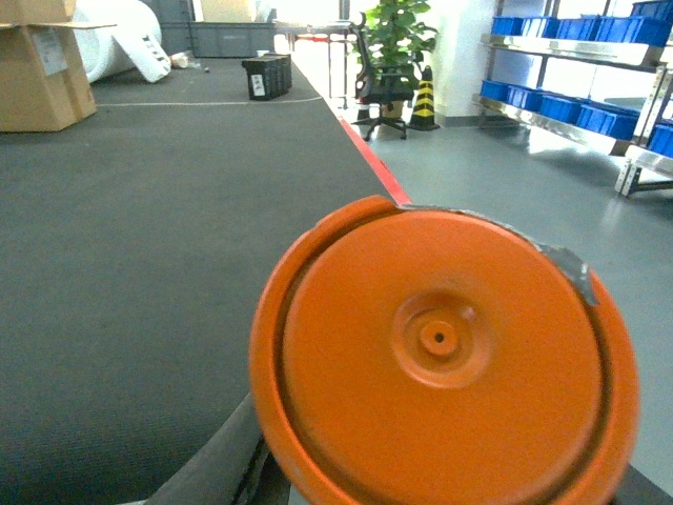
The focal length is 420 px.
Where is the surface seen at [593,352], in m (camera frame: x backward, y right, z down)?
(-0.065, 0.039, 0.014)

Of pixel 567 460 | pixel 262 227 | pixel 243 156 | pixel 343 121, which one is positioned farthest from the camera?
pixel 343 121

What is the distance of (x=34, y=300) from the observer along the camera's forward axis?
0.472 meters

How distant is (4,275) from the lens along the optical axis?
20.39 inches

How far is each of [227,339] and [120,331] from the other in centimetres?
11.2

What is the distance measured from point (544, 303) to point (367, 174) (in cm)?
82.2

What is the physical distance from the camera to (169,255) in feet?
1.858

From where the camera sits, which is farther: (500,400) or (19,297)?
(19,297)

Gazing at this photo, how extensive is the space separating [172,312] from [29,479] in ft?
0.603

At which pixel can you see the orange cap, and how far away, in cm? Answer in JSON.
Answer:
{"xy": [442, 352], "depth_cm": 6.8}

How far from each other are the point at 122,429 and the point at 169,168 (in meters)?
0.652

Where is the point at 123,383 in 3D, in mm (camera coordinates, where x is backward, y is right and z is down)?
(-372, -196, 108)

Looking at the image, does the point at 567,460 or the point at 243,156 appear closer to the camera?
the point at 567,460

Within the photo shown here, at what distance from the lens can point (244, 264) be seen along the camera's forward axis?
1.794ft

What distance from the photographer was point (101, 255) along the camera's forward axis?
0.564 m

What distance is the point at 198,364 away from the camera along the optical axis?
393 millimetres

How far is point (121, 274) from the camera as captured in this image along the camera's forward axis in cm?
52.4

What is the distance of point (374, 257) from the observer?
0.069 m
